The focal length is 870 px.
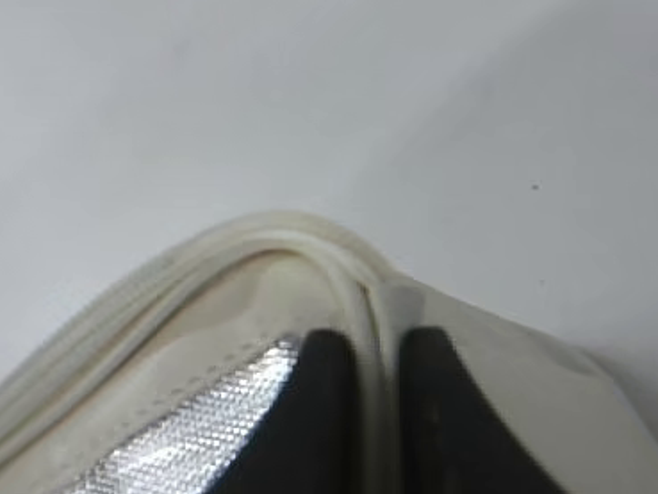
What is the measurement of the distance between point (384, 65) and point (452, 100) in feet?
0.105

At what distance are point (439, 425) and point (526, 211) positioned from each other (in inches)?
6.86

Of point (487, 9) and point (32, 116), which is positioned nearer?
point (487, 9)

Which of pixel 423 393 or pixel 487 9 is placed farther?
pixel 487 9

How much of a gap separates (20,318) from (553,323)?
0.236 meters

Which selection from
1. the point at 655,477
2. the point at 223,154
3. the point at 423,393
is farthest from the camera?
the point at 223,154

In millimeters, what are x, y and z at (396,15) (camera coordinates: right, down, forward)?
(24, -81, 301)

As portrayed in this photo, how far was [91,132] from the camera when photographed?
38.2 cm

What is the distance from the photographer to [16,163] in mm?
408

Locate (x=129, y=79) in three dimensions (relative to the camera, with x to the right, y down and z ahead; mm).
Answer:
(-84, -71, 376)

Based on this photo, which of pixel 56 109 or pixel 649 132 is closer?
pixel 649 132

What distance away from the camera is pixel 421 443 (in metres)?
0.090

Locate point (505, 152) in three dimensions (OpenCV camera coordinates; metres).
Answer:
(0.054, -0.029, 0.265)

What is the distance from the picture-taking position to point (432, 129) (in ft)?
0.925

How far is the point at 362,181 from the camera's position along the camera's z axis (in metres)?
0.293

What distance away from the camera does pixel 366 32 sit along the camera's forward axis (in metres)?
0.307

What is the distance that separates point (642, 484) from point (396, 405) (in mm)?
133

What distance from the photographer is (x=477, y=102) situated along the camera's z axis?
27.4cm

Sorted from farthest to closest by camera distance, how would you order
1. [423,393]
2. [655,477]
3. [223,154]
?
[223,154] → [655,477] → [423,393]

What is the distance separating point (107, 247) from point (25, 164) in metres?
0.074

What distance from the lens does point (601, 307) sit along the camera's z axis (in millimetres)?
237

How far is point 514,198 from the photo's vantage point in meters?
0.260

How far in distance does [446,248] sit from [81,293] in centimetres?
16.6
